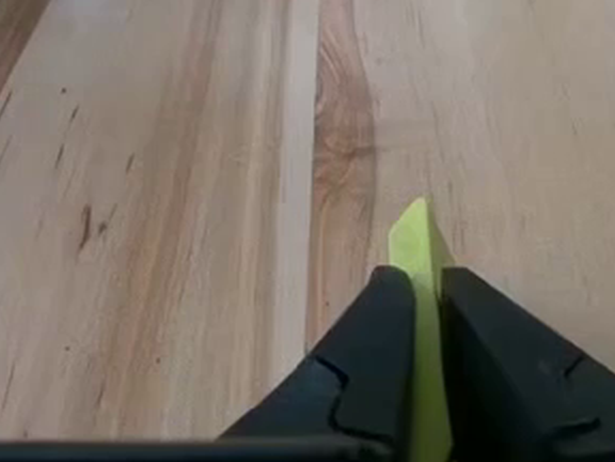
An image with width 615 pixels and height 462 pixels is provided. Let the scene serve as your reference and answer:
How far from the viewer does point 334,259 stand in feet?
0.501

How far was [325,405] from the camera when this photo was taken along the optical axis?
0.214 feet

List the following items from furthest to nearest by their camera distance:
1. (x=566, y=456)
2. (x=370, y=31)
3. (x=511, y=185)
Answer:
(x=370, y=31), (x=511, y=185), (x=566, y=456)

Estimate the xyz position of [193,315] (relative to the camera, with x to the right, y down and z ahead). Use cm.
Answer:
(-2.3, 1.7, 14.7)

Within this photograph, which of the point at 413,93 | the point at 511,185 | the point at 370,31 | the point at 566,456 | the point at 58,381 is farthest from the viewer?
the point at 370,31

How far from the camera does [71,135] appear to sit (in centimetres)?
18.7

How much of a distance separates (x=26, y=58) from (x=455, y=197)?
0.137m

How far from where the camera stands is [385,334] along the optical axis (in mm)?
81

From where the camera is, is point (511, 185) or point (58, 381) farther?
point (511, 185)

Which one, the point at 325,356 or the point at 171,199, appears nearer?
the point at 325,356

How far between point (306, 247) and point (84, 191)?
5.8 centimetres

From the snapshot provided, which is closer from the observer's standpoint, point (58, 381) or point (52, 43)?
point (58, 381)

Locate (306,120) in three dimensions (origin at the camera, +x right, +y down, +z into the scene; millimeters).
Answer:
(0, -29, 183)

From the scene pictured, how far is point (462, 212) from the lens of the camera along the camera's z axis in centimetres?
15.7

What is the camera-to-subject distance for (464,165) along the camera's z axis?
167 millimetres

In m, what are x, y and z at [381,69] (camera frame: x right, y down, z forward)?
(0.021, -0.046, 0.193)

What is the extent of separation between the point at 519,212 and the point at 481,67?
54mm

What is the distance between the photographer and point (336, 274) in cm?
15.0

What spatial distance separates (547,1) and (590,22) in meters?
0.016

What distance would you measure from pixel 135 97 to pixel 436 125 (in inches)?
3.30

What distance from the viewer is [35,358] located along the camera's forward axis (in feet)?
0.475

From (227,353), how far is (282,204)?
0.040m

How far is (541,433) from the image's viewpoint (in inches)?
2.37
